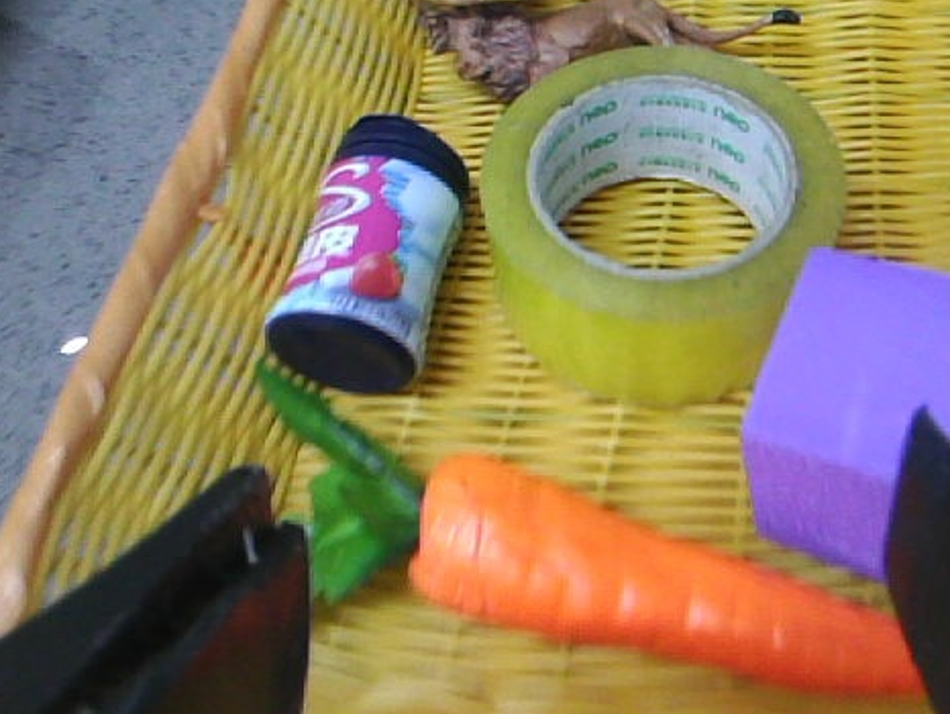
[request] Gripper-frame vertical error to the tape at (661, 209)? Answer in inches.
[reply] down 1.6 inches
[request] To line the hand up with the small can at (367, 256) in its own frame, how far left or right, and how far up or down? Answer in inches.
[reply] left 2.5 inches, down 1.4 inches
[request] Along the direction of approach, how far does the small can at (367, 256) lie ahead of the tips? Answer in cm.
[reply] 18.3 centimeters
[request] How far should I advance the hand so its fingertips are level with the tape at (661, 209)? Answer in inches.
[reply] 9.7 inches
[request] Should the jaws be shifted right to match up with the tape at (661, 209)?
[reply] yes
